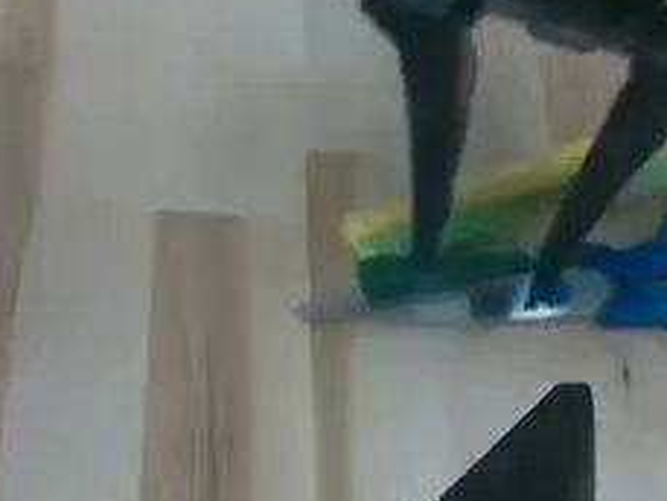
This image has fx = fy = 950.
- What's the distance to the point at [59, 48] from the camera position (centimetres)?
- About 31.3 centimetres from the camera.
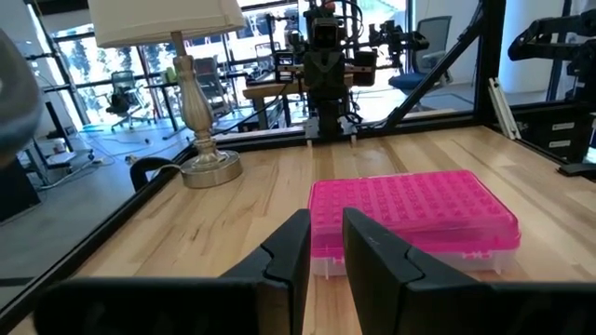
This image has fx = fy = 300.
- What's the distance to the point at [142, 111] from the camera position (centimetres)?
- About 429.0 centimetres from the camera.
